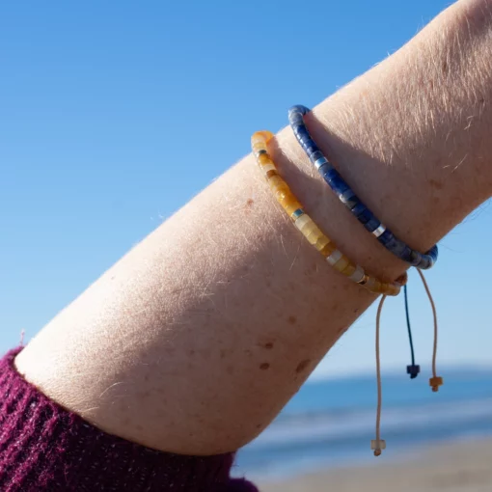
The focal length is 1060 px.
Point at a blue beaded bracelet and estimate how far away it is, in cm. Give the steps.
Location: (352, 196)
Edge pixels: (288, 111), (423, 269)
Apparent span = sqrt((423 - 288)^2 + (269 - 111)^2) = 208 px
Actual span: about 6.3 cm
Distance from the camera = focal length * actual span / apparent span = 1060 * 6.3 / 208 = 32.1 cm
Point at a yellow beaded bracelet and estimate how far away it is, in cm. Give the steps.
Location: (311, 226)
Edge pixels: (251, 137), (376, 293)
Apparent span = sqrt((376 - 251)^2 + (293 - 137)^2) = 200 px
Actual span: about 6.1 cm
Distance from the camera = focal length * actual span / apparent span = 1060 * 6.1 / 200 = 32.3 cm
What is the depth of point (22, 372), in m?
0.35
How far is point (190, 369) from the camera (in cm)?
32.6
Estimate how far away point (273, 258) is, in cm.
32.5
